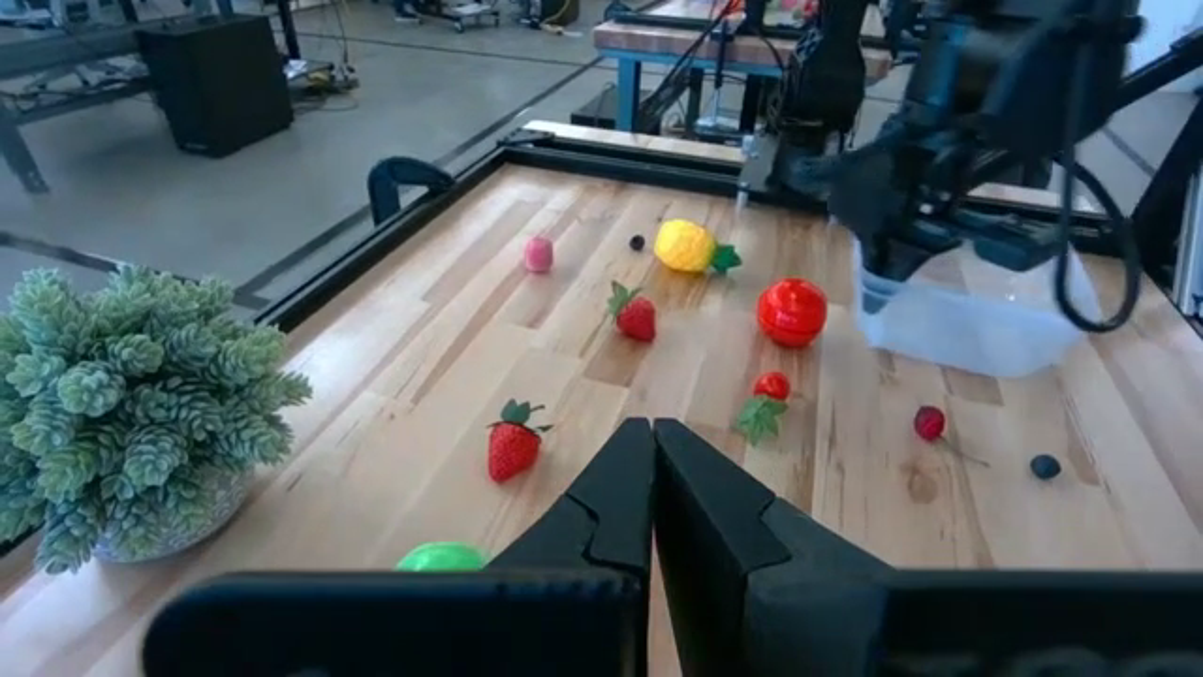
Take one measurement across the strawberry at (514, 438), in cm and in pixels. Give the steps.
True span ≈ 5.1 cm
Endpoints: (496, 479), (530, 406)
Apparent span = √((530 - 496)² + (479 - 406)²) = 81 px
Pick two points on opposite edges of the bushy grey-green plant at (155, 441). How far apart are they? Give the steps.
True span ≈ 12.7 cm
Endpoints: (155, 273), (155, 544)
Apparent span = 544 - 273 = 271 px
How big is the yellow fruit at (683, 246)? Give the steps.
True span ≈ 7.0 cm
Endpoints: (655, 246), (728, 246)
Apparent span = 728 - 655 = 73 px
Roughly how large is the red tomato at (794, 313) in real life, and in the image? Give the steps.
True span ≈ 5.1 cm
Endpoints: (758, 313), (826, 313)
Apparent span = 826 - 758 = 68 px
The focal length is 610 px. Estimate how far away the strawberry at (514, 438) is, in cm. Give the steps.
Distance = focal length × true span / apparent span = 610 × 5.1 / 81 = 38.4 cm
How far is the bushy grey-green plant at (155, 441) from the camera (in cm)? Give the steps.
Distance = focal length × true span / apparent span = 610 × 12.7 / 271 = 28.6 cm
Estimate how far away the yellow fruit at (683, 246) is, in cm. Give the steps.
Distance = focal length × true span / apparent span = 610 × 7.0 / 73 = 58.5 cm
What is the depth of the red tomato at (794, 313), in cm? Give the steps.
Distance = focal length × true span / apparent span = 610 × 5.1 / 68 = 45.8 cm
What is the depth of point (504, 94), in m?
4.109
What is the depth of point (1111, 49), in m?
0.317
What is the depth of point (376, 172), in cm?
67.1
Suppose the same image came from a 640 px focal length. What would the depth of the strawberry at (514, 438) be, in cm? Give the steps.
Distance = focal length × true span / apparent span = 640 × 5.1 / 81 = 40.3 cm
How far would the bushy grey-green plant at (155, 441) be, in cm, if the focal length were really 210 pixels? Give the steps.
Distance = focal length × true span / apparent span = 210 × 12.7 / 271 = 9.8 cm
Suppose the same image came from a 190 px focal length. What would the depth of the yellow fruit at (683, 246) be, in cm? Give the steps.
Distance = focal length × true span / apparent span = 190 × 7.0 / 73 = 18.2 cm
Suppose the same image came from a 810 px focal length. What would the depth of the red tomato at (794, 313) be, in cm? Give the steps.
Distance = focal length × true span / apparent span = 810 × 5.1 / 68 = 60.8 cm
